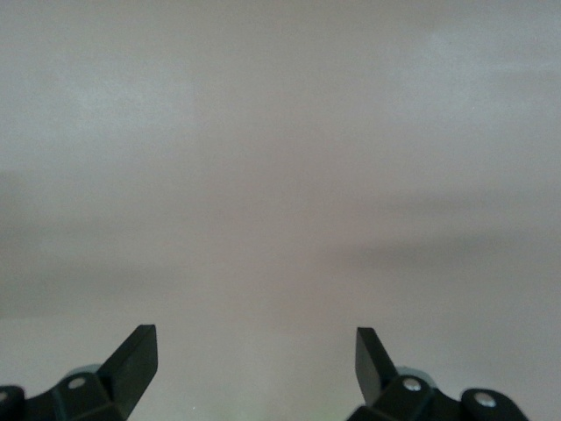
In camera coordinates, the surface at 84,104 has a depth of 0.516 meters.
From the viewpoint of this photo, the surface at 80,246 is 0.562 meters away.
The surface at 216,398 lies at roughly 0.621 meters from the camera.
